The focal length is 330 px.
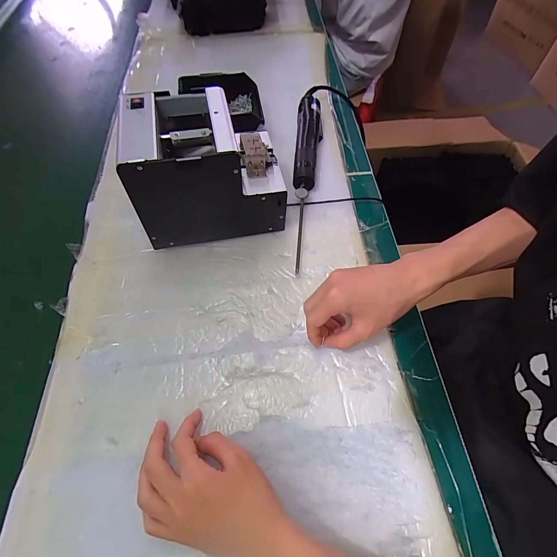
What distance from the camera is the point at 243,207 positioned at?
406 mm

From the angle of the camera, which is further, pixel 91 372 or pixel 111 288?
pixel 111 288

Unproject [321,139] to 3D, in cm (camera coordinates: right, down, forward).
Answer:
(7.2, -23.6, 55.3)

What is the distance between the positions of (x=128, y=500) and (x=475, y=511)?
32.2 centimetres

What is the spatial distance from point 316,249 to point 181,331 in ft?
0.68

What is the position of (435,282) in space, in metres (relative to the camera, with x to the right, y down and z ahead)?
(0.152, 0.004, 0.313)

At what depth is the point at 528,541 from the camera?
318mm

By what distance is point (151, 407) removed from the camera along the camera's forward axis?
0.34 m

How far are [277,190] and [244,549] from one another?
0.35m

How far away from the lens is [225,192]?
1.240 feet

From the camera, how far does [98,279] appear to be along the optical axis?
42.2 cm

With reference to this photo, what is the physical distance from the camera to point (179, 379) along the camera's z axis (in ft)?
1.17

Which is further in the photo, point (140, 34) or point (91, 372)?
point (140, 34)

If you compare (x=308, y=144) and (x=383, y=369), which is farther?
(x=308, y=144)

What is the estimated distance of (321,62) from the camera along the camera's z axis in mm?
756

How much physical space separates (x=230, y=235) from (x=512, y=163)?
103.1 centimetres

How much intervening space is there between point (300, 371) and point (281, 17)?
2.867 ft

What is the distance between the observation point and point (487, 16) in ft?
6.14

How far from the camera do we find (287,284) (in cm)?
41.8

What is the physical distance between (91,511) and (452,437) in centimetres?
35.6

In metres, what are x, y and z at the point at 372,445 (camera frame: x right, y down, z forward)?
(0.093, 0.167, 0.324)

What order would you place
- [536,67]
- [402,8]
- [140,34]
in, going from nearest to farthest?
[140,34], [402,8], [536,67]

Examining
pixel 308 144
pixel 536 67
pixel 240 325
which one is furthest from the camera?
pixel 536 67
